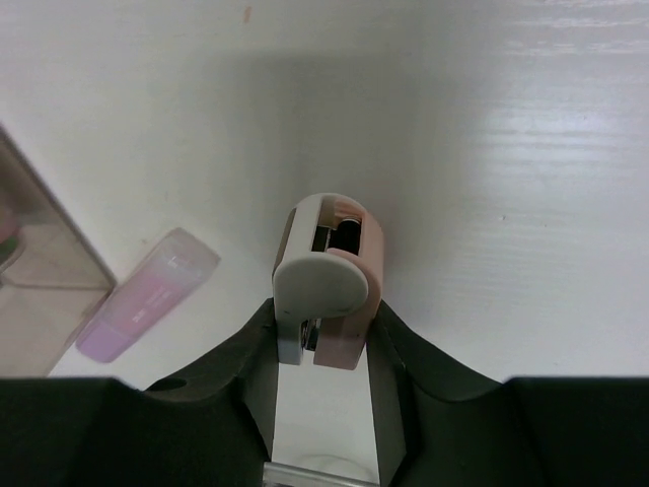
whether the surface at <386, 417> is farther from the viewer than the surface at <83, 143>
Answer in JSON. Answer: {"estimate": false}
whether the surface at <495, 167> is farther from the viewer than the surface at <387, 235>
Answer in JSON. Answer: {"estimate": false}
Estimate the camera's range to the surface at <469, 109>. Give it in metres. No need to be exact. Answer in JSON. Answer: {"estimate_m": 0.10}
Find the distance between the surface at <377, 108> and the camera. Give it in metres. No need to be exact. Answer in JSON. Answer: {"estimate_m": 0.11}
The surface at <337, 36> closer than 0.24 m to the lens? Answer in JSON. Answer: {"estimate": true}
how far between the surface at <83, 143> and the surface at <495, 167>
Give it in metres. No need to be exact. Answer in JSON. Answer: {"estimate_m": 0.14}
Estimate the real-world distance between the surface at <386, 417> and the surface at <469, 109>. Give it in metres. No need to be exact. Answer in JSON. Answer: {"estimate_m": 0.08}
